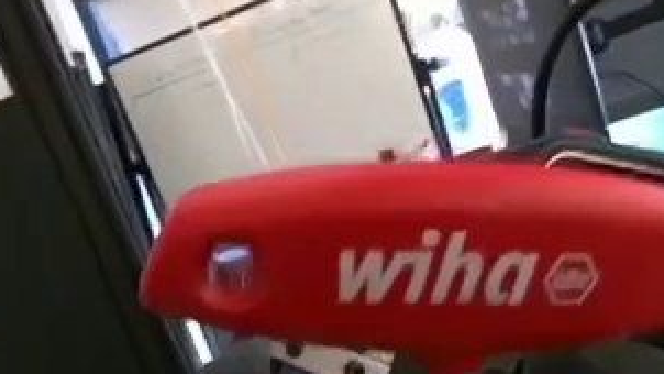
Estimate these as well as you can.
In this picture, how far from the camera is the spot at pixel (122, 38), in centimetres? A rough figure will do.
It's about 311cm away.
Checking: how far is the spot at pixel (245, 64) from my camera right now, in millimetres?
Its depth is about 2743mm.
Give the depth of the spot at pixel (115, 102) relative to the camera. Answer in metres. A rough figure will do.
It's roughly 2.84m from the lens.
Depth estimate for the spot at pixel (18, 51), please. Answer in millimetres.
497mm or so.
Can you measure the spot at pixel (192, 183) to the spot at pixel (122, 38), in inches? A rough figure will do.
Approximately 31in.
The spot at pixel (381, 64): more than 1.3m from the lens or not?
yep
